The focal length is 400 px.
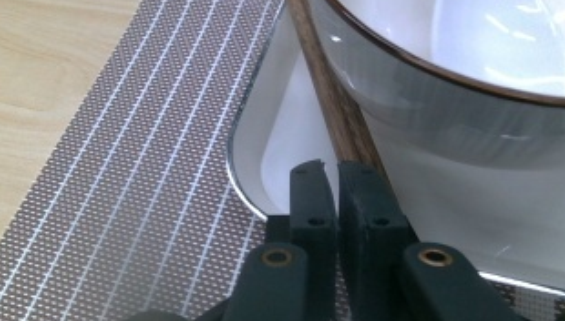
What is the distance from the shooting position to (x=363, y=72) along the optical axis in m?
0.09

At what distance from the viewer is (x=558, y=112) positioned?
7.0cm

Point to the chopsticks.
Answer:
(325, 79)

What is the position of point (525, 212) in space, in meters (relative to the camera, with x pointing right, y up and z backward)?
(0.079, -0.017, -0.125)

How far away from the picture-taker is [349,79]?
0.10 meters

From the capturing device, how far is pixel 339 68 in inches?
4.19

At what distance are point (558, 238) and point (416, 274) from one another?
3.36 inches

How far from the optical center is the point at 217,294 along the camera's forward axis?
0.417ft

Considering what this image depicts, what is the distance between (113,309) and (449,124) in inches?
4.54

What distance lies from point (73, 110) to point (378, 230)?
0.490 feet

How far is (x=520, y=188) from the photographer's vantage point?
12.9cm

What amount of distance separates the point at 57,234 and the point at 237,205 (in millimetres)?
66

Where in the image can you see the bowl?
(494,51)

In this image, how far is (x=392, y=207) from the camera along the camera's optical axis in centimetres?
7.9

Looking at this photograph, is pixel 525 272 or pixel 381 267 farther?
pixel 525 272

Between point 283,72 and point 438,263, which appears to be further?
point 283,72

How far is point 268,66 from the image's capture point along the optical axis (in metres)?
0.17

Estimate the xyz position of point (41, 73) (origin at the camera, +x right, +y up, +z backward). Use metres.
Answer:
(-0.110, 0.039, -0.185)
